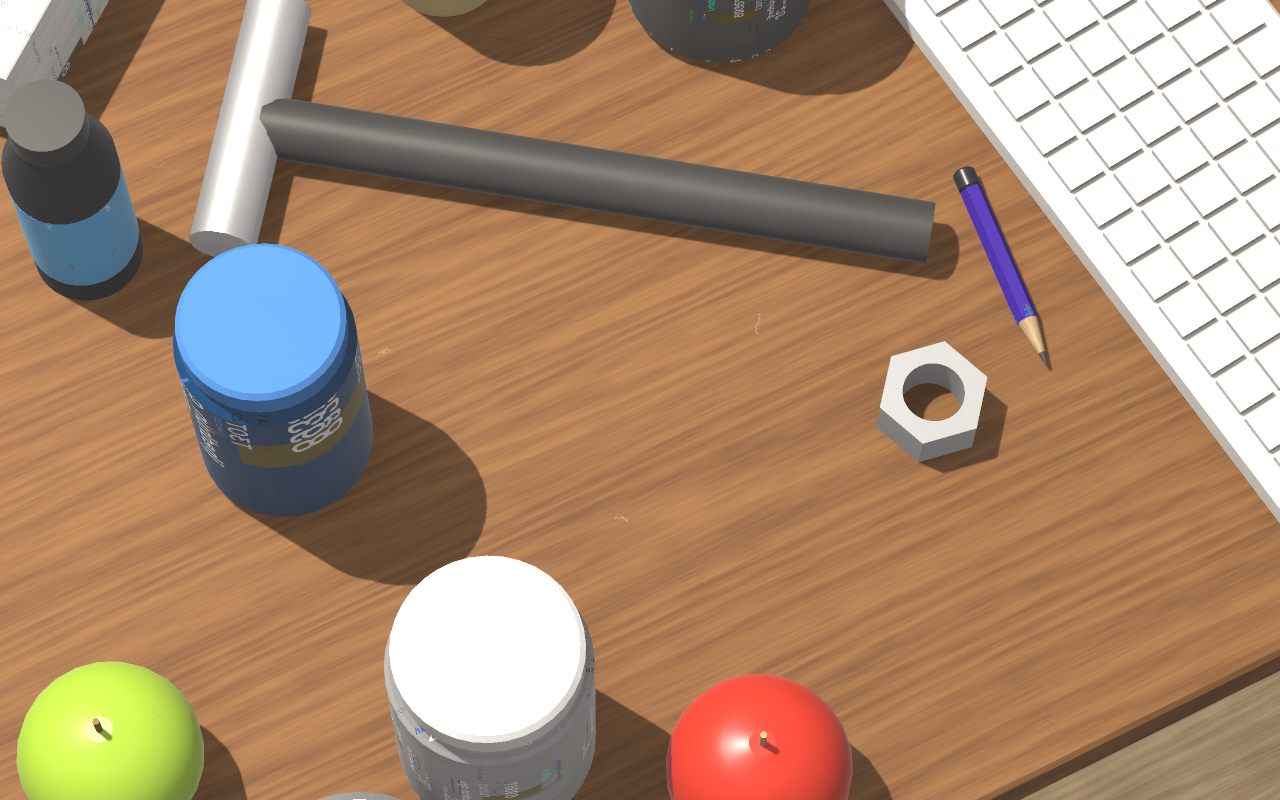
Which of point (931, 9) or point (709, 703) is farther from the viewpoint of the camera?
point (931, 9)

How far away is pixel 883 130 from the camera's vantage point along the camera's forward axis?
1459 mm

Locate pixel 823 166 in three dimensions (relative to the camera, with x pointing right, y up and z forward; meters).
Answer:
(0.075, 0.095, 1.452)

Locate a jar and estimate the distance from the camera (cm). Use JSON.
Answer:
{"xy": [273, 379], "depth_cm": 128.4}

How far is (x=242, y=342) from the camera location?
50.77 inches

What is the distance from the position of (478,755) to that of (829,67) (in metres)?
0.36

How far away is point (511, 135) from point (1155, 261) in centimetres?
26.2

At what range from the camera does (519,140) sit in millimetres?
1430

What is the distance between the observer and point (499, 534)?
4.566ft

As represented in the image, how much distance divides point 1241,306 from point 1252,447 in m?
0.06

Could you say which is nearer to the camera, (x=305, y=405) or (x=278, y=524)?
(x=305, y=405)

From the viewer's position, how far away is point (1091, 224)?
142.8cm

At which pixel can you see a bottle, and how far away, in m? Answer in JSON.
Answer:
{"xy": [69, 192], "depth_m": 1.343}

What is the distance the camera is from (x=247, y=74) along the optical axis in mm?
1437

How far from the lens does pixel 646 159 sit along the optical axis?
142.7 cm

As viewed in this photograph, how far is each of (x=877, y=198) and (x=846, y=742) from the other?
0.765ft

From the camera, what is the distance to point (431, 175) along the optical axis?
4.694ft

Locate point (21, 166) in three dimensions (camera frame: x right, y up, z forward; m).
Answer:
(-0.232, 0.088, 1.338)
